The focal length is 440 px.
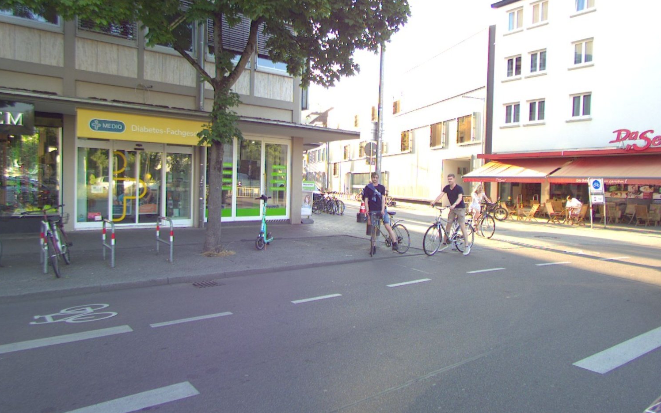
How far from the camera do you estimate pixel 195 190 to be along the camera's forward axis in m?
13.3

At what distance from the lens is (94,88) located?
11.5 metres

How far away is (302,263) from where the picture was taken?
8.62m

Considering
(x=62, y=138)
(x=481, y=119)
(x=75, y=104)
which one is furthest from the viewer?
(x=481, y=119)

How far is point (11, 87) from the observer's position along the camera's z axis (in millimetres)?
10329

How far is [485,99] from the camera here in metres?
28.9

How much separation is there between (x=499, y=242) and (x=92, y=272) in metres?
10.1

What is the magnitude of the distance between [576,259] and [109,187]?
11.7m

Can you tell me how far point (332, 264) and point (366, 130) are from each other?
12.8 ft

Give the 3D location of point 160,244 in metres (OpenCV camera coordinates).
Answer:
(-3.95, 0.85, 9.96)

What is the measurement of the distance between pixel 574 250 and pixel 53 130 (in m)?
13.9

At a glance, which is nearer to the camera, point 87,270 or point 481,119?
point 87,270

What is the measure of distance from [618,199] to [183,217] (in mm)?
21359

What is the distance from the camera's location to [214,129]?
8.60m

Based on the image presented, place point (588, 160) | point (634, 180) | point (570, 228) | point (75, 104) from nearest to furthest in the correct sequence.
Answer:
point (75, 104)
point (570, 228)
point (634, 180)
point (588, 160)

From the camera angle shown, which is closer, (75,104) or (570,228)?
(75,104)

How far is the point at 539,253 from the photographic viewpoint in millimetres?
10557

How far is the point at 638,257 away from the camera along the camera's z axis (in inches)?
402

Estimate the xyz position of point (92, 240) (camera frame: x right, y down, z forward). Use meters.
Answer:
(-5.56, 0.77, 9.94)

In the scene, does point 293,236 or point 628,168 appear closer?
point 293,236

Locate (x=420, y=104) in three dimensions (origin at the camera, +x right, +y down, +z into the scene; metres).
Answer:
(7.69, -8.42, 37.86)

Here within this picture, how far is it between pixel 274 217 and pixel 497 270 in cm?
858

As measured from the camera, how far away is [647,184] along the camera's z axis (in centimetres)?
2208
